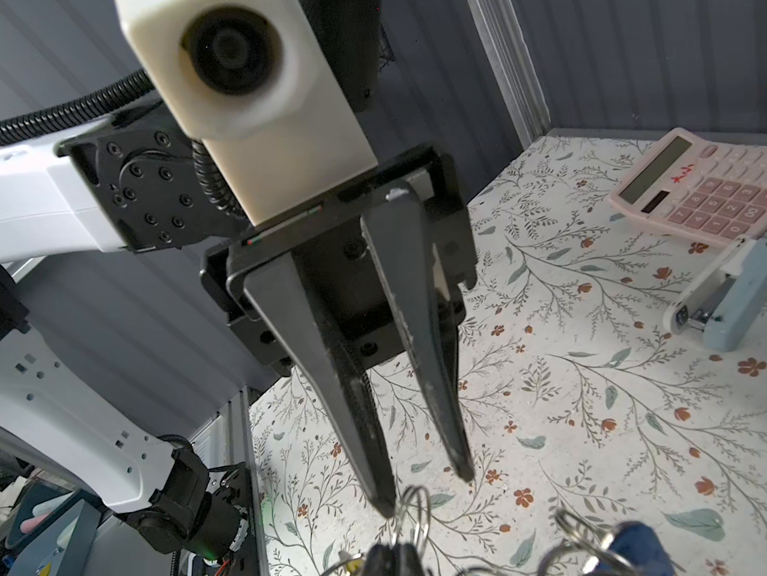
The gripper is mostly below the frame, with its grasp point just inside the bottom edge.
The stapler at x=718, y=307 within 20 cm of the fingers' ends? (yes/no)
Answer: No
